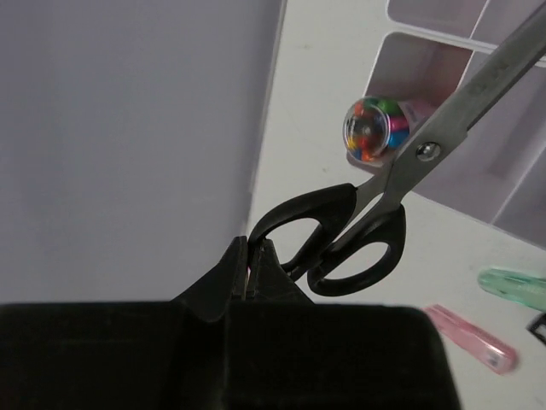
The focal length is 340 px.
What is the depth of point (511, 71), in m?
0.092
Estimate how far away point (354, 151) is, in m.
0.226
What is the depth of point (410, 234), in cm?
37.7
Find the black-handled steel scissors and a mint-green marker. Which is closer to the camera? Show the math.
Black-handled steel scissors: at (401, 171), depth ≈ 11.5 cm
Mint-green marker: at (514, 288), depth ≈ 28.2 cm
Compare the depths: 11.5 < 28.2
Closer to the camera: black-handled steel scissors
